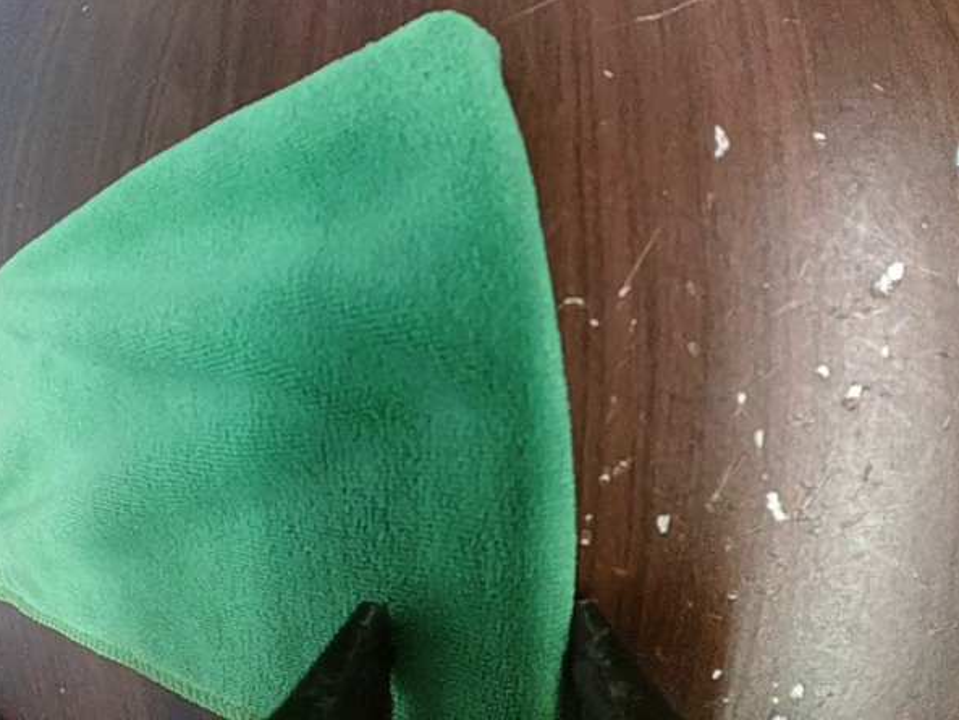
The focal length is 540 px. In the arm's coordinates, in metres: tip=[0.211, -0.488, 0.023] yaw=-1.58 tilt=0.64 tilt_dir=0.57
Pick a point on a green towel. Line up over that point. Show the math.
Green towel: at (267, 379)
Where the gripper would land: (475, 630)
Gap right in the picture ≈ -0.044 m
Gap up in the picture ≈ 0.048 m
Picture right, in the arm's axes = (cos(yaw), sin(yaw)) = (cos(-1.58), sin(-1.58)) = (-0.009, -1.000)
Picture up, in the arm's axes = (-sin(yaw), cos(yaw)) = (1.000, -0.009)
Move = gap right × picture right + gap up × picture up = -0.044 × (-0.009, -1.000) + 0.048 × (1.000, -0.009) = (0.048, 0.044) m
New position = tip + move = (0.211, -0.488) + (0.048, 0.044) = (0.259, -0.444) m
Length of the move = √(0.048² + 0.044²) = 0.065 m
Lined up before the move (within 0.02 m)? 0.065 ≥ 0.02, so no
